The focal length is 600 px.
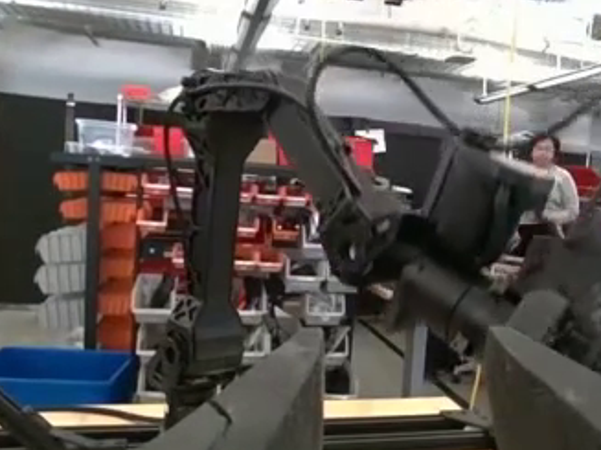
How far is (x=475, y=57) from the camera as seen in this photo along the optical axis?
16.536ft

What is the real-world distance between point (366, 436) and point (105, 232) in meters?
2.08

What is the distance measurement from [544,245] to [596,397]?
0.32m

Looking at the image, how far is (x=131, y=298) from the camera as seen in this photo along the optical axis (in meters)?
2.53

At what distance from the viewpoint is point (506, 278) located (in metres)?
0.38

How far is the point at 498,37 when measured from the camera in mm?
4845

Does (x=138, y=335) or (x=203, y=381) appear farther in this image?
(x=138, y=335)

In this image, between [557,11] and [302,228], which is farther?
[557,11]

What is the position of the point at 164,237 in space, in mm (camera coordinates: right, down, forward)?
(-521, 52, 2344)

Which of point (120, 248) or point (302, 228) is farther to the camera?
point (120, 248)

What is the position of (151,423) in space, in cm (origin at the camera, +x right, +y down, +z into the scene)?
(-17.2, 23.2, 69.6)

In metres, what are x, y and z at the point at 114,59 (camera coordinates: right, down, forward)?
(-1.575, -1.410, 5.258)

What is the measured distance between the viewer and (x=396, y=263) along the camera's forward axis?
0.43 m

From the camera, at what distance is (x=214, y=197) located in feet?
1.99

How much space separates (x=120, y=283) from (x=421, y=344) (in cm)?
133.4

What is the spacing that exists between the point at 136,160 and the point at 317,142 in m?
2.09

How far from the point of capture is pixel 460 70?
5.07 metres

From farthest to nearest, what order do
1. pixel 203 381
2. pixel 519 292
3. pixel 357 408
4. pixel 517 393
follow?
pixel 357 408, pixel 203 381, pixel 519 292, pixel 517 393

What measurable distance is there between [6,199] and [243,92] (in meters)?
4.21

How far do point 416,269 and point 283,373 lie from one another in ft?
1.12

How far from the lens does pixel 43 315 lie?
2743 mm

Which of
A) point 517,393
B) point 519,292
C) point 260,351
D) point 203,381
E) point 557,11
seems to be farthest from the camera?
point 557,11

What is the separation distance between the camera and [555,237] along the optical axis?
37.2 cm
